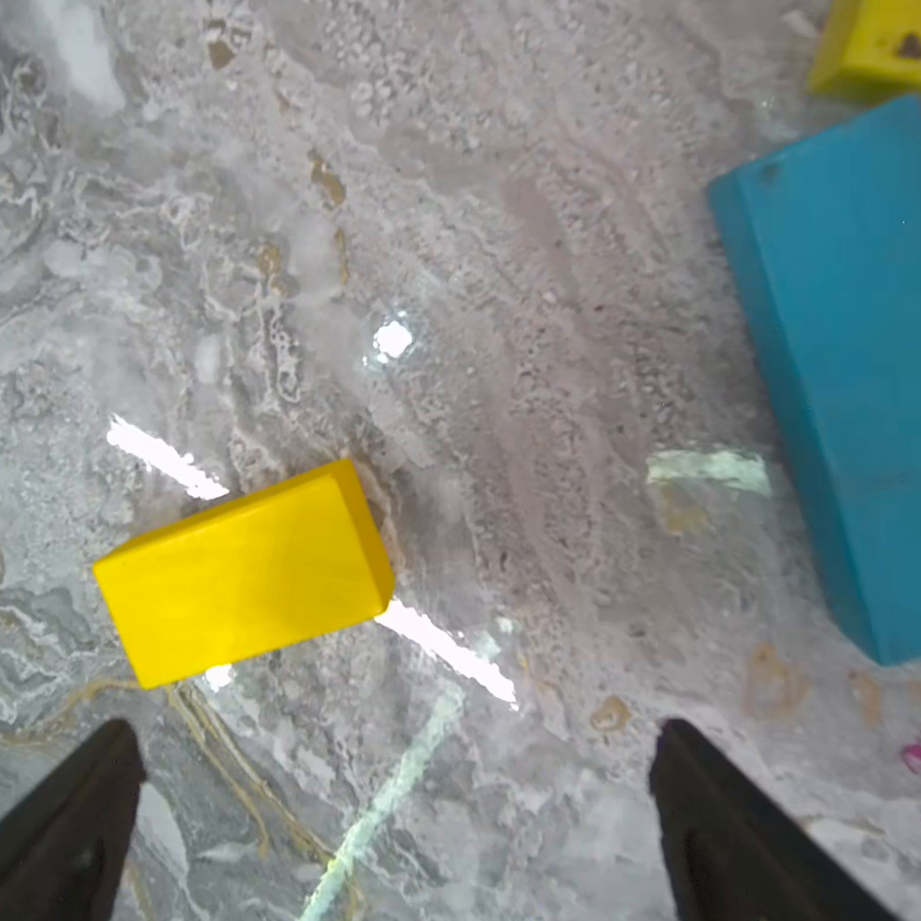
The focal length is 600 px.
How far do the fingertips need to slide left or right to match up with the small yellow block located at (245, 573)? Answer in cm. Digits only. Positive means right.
-3.1

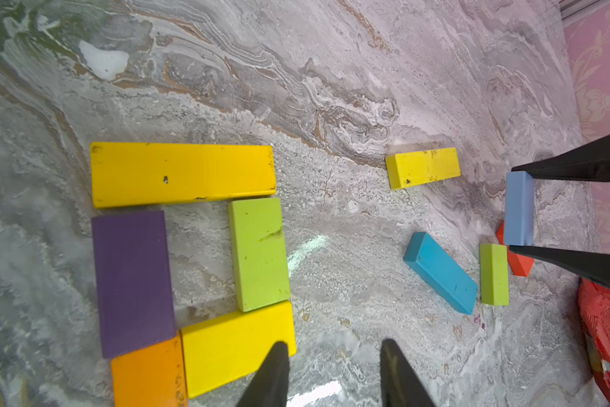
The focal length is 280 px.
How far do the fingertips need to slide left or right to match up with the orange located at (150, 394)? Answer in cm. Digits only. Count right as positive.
-8.7

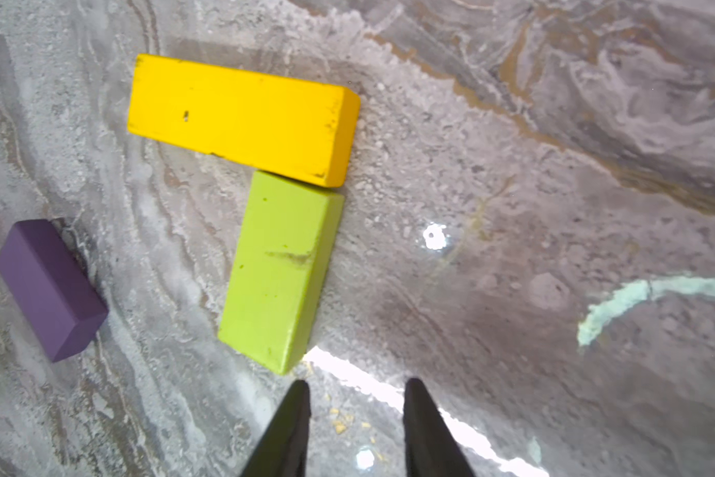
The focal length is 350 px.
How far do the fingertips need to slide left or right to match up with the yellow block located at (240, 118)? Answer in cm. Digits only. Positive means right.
-4.0

